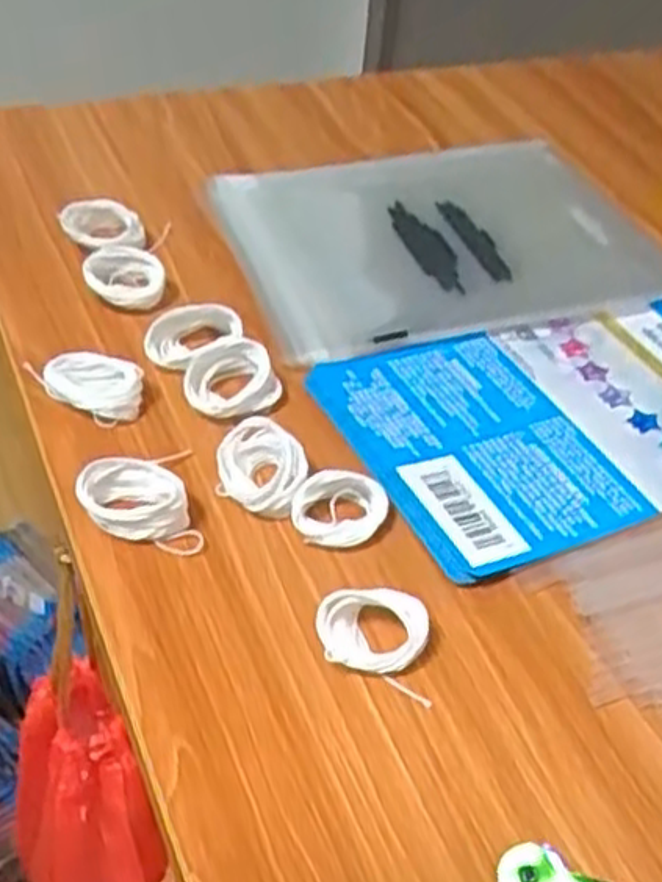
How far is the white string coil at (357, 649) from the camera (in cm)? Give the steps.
Opposite edges: (409, 594), (409, 699)
True size: about 3.2 cm
Size in pixels = 699 - 594 = 105 px
Focal length: about 990 px
Distance from the camera = focal length * true size / size in pixels = 990 * 3.2 / 105 = 30.2 cm
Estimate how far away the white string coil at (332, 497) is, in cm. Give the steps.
Opposite edges: (290, 510), (389, 510)
True size: about 3.3 cm
Size in pixels = 389 - 290 = 99 px
Distance from the camera = focal length * true size / size in pixels = 990 * 3.3 / 99 = 33.0 cm
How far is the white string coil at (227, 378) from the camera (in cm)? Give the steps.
Opposite edges: (182, 385), (282, 385)
True size: about 3.8 cm
Size in pixels = 282 - 182 = 100 px
Distance from the camera = focal length * true size / size in pixels = 990 * 3.8 / 100 = 37.6 cm
